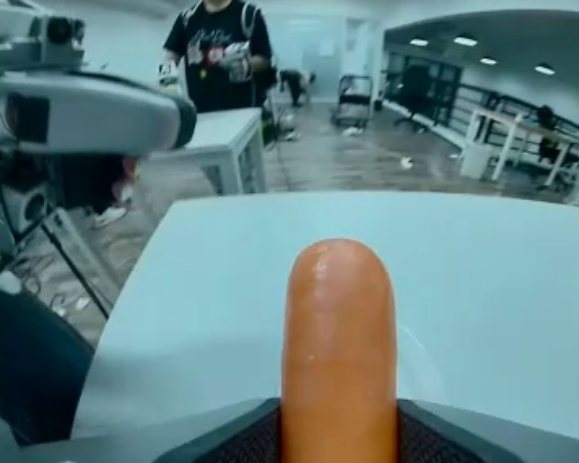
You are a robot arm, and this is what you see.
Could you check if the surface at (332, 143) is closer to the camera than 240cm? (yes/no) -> No.
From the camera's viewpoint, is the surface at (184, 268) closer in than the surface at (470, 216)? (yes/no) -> Yes.
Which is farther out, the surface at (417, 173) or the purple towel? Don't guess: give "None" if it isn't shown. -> None
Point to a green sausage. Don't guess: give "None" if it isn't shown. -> None
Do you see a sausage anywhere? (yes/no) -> Yes.
